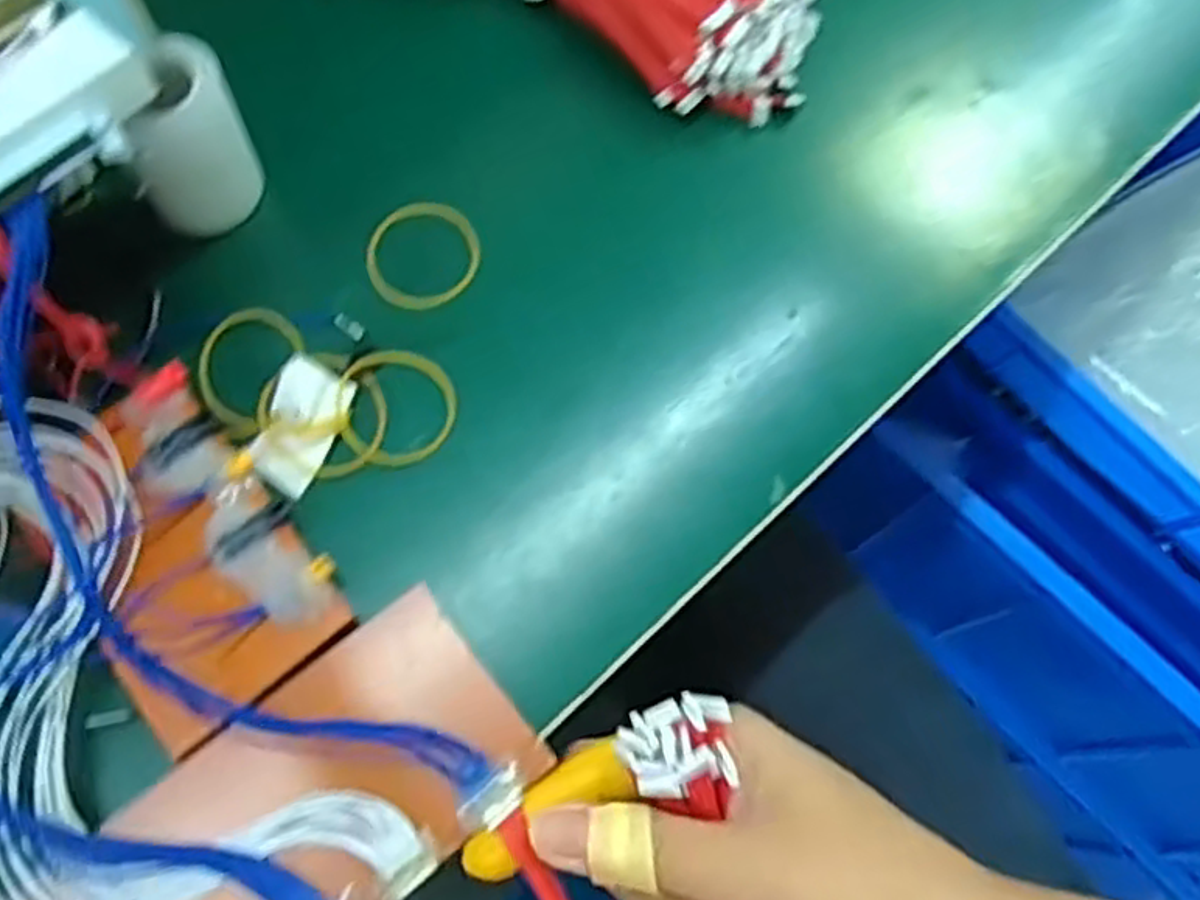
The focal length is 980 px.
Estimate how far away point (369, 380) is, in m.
0.361
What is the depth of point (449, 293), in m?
0.390
